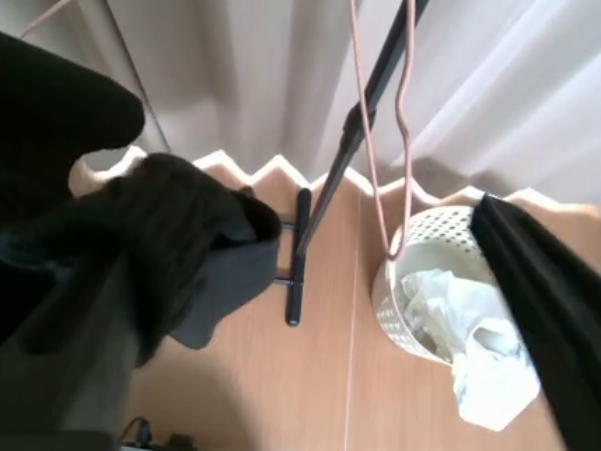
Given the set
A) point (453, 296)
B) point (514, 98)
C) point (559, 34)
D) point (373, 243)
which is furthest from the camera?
point (373, 243)

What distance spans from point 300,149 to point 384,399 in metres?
0.727

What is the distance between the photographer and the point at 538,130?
1019 mm

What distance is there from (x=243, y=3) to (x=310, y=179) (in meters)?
0.707

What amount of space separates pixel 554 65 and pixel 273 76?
518 mm

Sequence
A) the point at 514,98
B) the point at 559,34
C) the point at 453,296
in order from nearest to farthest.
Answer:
1. the point at 559,34
2. the point at 514,98
3. the point at 453,296

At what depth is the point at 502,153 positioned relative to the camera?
1136 millimetres

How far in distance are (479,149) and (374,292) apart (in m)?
0.457

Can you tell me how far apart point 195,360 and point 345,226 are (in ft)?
1.908

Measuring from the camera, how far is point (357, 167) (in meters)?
1.370

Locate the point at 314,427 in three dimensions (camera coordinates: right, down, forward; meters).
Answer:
(0.038, 0.545, 1.220)

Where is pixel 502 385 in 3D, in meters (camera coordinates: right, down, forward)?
(0.429, 0.342, 0.975)

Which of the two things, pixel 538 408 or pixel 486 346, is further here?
pixel 538 408

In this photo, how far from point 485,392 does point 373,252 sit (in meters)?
0.525

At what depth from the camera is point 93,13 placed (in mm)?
725

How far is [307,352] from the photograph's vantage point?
4.184 feet

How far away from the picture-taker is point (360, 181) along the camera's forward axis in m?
1.421

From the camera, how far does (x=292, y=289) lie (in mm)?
1292

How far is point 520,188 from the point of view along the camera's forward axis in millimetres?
1367

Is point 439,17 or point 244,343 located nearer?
point 439,17

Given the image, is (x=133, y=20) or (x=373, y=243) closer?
(x=133, y=20)

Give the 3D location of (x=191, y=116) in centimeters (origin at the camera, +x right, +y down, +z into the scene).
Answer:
(-26.5, -26.3, 110.3)

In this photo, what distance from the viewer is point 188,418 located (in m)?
1.194
